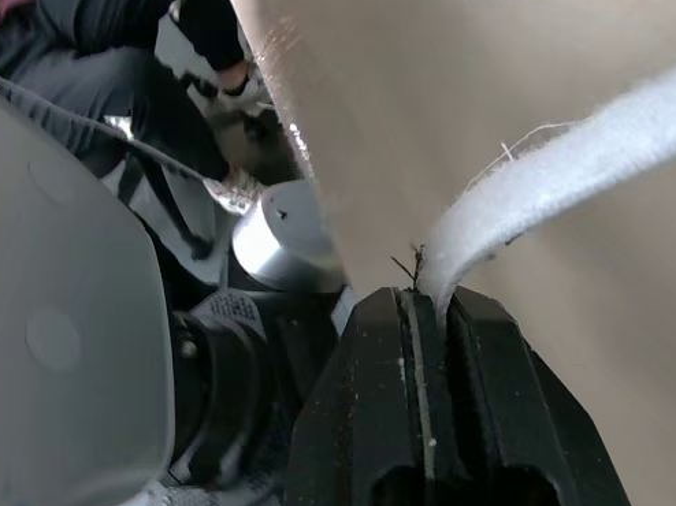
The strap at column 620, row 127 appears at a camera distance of 0.064 m.
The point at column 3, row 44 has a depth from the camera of 1.021 m.
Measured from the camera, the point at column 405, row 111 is 0.191 m away.
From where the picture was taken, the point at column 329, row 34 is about 0.228 m away.
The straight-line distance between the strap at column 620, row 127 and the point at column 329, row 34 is 0.185 m.
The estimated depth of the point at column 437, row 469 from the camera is 0.058 m.
